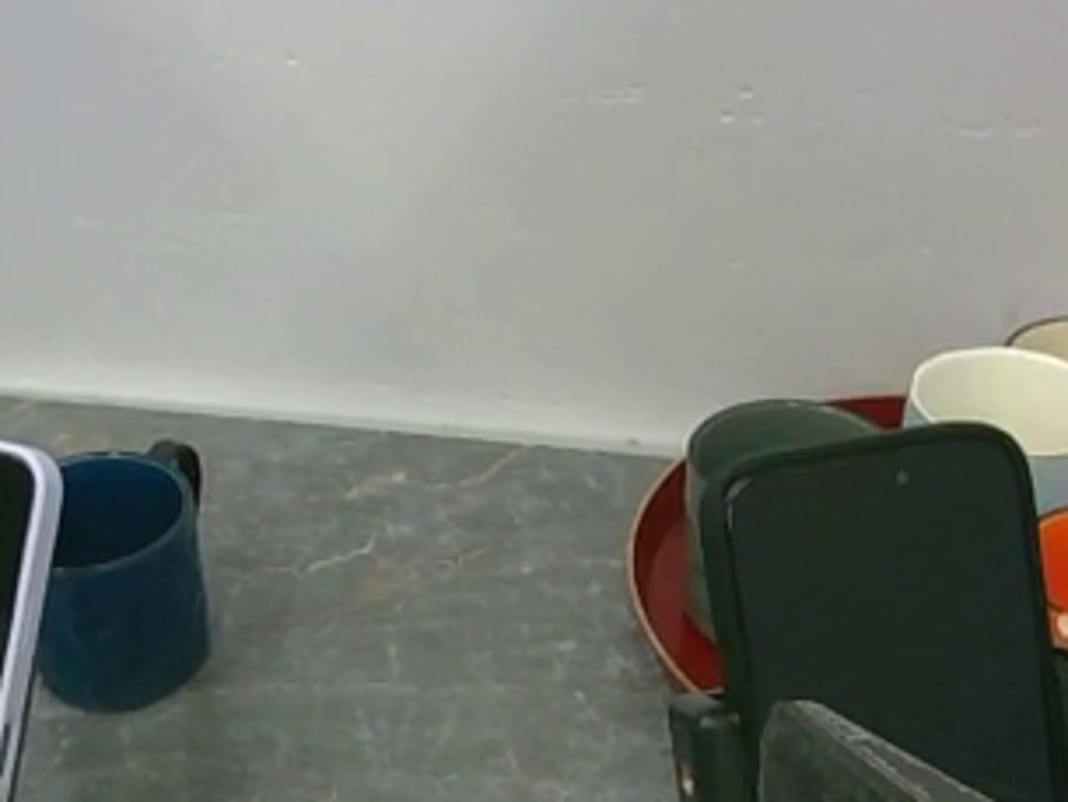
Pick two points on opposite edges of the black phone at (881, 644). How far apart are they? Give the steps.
Physical span ≈ 7.5 cm
Edge pixels: (726, 668), (1048, 619)
Apparent span = sqrt((1048 - 726)^2 + (668 - 619)^2) = 326 px
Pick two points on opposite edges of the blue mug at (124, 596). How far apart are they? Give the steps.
Physical span ≈ 11.5 cm
Edge pixels: (124, 453), (124, 709)
Apparent span = 709 - 453 = 256 px
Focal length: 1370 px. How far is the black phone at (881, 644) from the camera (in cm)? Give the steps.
Depth = focal length * physical span / apparent span = 1370 * 7.5 / 326 = 31.5 cm
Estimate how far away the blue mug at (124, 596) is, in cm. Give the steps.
Depth = focal length * physical span / apparent span = 1370 * 11.5 / 256 = 61.5 cm
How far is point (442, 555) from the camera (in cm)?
68.6
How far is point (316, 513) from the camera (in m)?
0.723
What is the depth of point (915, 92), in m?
0.637
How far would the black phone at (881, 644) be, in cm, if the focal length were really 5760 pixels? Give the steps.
Depth = focal length * physical span / apparent span = 5760 * 7.5 / 326 = 132.5 cm
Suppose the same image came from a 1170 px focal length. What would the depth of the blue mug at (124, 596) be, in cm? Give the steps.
Depth = focal length * physical span / apparent span = 1170 * 11.5 / 256 = 52.6 cm
